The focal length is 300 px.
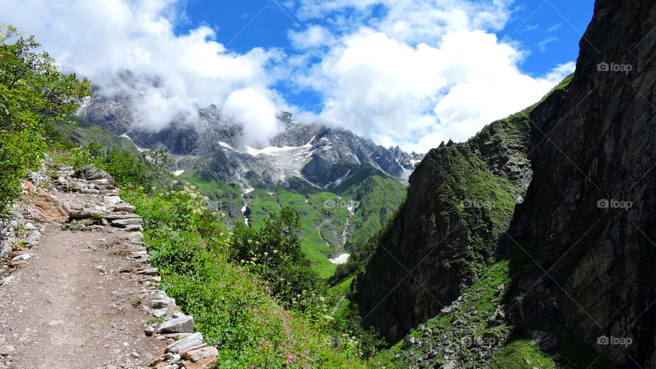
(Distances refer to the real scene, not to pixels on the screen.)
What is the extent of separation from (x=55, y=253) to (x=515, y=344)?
4646 cm

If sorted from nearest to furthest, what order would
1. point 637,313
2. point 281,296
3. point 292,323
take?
1. point 292,323
2. point 281,296
3. point 637,313

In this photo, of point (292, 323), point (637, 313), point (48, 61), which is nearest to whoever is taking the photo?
point (292, 323)

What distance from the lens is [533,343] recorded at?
36469mm

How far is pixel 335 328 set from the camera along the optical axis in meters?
20.6

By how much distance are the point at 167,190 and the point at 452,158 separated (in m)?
74.4

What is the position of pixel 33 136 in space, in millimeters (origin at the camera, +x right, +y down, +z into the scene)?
(-10040, -1644, 10102)

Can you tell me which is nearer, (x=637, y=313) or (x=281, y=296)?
(x=281, y=296)

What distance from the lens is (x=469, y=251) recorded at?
6044 cm

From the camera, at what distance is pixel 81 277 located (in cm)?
948

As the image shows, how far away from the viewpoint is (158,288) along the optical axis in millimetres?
8883

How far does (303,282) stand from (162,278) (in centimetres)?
1164

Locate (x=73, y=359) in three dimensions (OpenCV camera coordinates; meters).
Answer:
(-5.42, 3.73, 6.30)

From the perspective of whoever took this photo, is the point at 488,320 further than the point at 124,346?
Yes

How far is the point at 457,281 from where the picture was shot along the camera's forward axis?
2293 inches

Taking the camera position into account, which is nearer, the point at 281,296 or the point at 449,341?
the point at 281,296

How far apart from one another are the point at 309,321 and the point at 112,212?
10.2 metres

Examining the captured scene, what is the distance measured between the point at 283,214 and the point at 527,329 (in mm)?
37405

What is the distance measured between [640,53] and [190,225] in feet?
203

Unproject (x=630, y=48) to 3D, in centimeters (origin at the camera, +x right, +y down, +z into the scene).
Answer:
(4639, -2081, 4541)

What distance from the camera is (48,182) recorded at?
14.7 meters

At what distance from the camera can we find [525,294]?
43656 millimetres

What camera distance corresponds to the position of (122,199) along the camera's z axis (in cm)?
1541
